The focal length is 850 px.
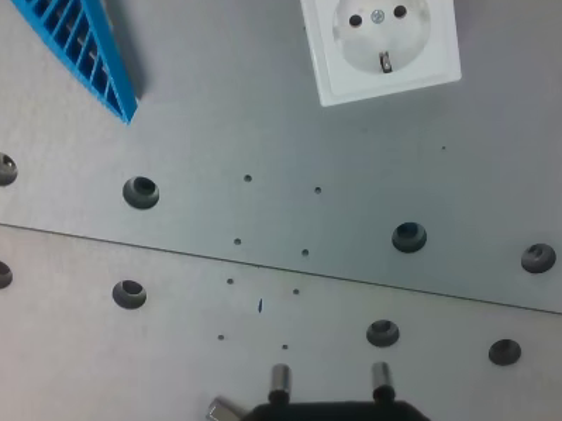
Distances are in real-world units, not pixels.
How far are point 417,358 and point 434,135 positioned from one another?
0.436ft

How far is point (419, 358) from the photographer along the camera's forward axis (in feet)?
1.57

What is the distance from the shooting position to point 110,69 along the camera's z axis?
38.5 cm

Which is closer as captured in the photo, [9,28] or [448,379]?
[9,28]

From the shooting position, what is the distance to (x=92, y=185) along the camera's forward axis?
439 mm

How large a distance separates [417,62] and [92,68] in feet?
0.48

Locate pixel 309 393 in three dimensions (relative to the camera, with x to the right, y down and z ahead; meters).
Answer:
(0.016, 0.107, 0.490)

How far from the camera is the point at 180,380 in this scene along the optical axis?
488 mm

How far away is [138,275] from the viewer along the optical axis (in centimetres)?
46.0

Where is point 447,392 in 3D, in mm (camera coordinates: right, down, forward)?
(97, 106, 487)

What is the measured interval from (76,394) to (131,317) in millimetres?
64

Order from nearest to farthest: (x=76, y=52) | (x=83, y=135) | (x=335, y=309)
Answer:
(x=76, y=52) < (x=83, y=135) < (x=335, y=309)

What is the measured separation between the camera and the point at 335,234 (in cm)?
44.7

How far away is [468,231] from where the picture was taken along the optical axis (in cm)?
44.4

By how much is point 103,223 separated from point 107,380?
3.96 inches

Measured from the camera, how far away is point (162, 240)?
451 millimetres

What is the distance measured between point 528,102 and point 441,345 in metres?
0.14

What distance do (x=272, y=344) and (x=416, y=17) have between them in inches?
7.99

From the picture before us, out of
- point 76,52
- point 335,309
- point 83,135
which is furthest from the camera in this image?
point 335,309

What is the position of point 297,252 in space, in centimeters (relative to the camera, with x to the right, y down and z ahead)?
(0.9, 2.2, 45.2)

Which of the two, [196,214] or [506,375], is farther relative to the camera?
[506,375]

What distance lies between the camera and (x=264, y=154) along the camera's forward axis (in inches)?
16.91

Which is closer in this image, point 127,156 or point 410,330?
point 127,156
